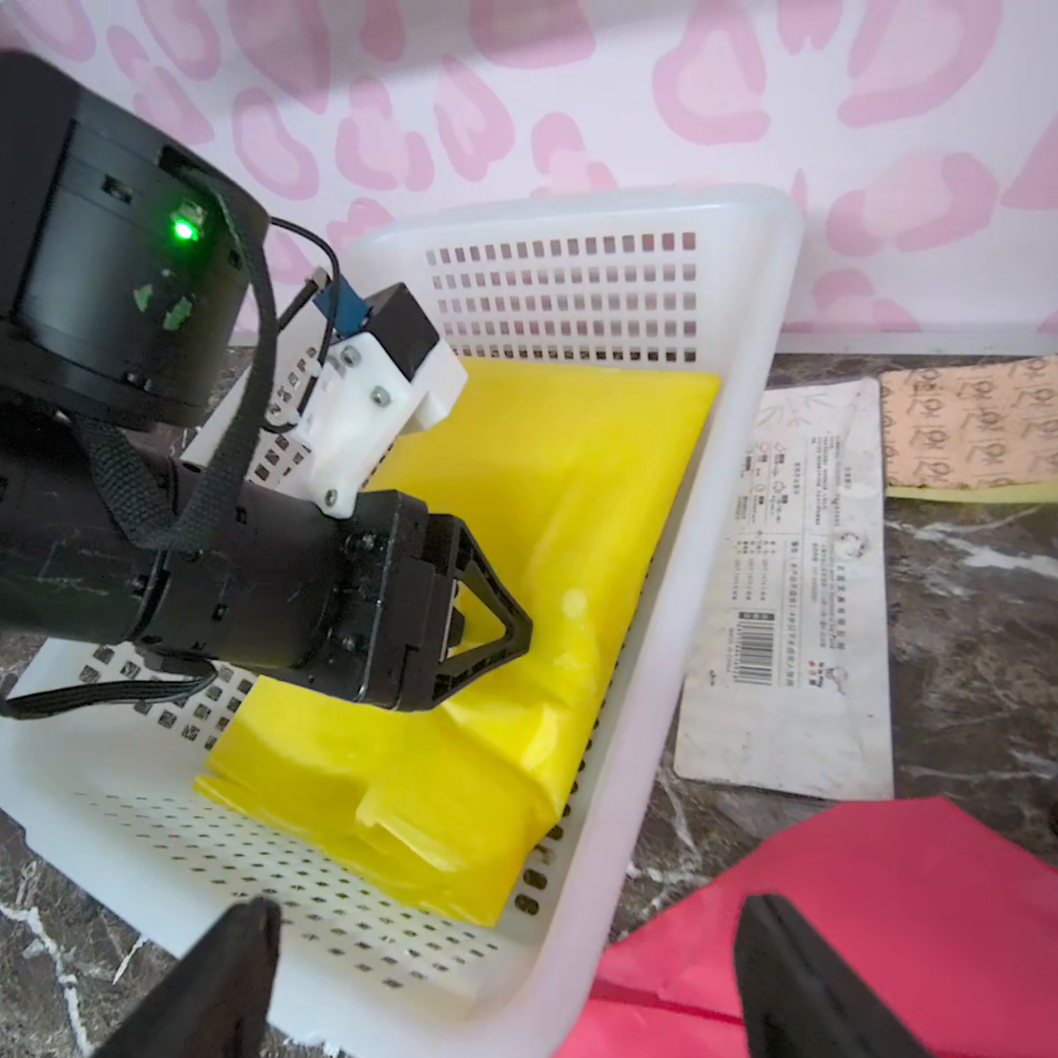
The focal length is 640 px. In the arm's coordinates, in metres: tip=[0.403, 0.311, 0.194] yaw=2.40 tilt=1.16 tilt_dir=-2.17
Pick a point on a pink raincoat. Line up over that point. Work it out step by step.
Pink raincoat: at (973, 951)
Going straight down, the gripper lands at: (649, 1043)
Offset right in the picture ~ 0.102 m
Offset up in the picture ~ 0.019 m
Picture right, in the arm's axes = (cos(yaw), sin(yaw)) = (cos(2.40), sin(2.40)) = (-0.737, 0.675)
Picture up, in the arm's axes = (-sin(yaw), cos(yaw)) = (-0.675, -0.737)
Move = offset right * picture right + offset up * picture up = 0.102 * (-0.737, 0.675) + 0.019 * (-0.675, -0.737) = (-0.088, 0.055) m
New position = tip + move = (0.403, 0.311) + (-0.088, 0.055) = (0.315, 0.366) m
Distance to move = sqrt((-0.088)**2 + 0.055**2) = 0.104 m
Lined up before the move (within 0.02 m)? 0.104 >= 0.02, so no
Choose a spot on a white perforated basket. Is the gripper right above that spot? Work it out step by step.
White perforated basket: at (736, 392)
Going straight down, the gripper lands at: (649, 1043)
Offset right in the picture ~ 0.070 m
Offset up in the picture ~ 0.174 m
Picture right, in the arm's axes = (cos(yaw), sin(yaw)) = (cos(2.40), sin(2.40)) = (-0.737, 0.675)
Picture up, in the arm's axes = (-sin(yaw), cos(yaw)) = (-0.675, -0.737)
Move = offset right * picture right + offset up * picture up = 0.070 * (-0.737, 0.675) + 0.174 * (-0.675, -0.737) = (-0.169, -0.081) m
New position = tip + move = (0.403, 0.311) + (-0.169, -0.081) = (0.234, 0.230) m
Distance to move = sqrt((-0.169)**2 + (-0.081)**2) = 0.187 m
Lined up (within 0.02 m)? 0.187 >= 0.02, so no
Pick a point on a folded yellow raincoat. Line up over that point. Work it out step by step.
Folded yellow raincoat: at (575, 516)
Going straight down, the gripper lands at: (649, 1043)
Offset right in the picture ~ -0.002 m
Offset up in the picture ~ 0.187 m
Picture right, in the arm's axes = (cos(yaw), sin(yaw)) = (cos(2.40), sin(2.40)) = (-0.737, 0.675)
Picture up, in the arm's axes = (-sin(yaw), cos(yaw)) = (-0.675, -0.737)
Move = offset right * picture right + offset up * picture up = -0.002 * (-0.737, 0.675) + 0.187 * (-0.675, -0.737) = (-0.125, -0.139) m
New position = tip + move = (0.403, 0.311) + (-0.125, -0.139) = (0.278, 0.172) m
Distance to move = sqrt((-0.125)**2 + (-0.139)**2) = 0.187 m
Lined up before the move (within 0.02 m)? 0.187 >= 0.02, so no
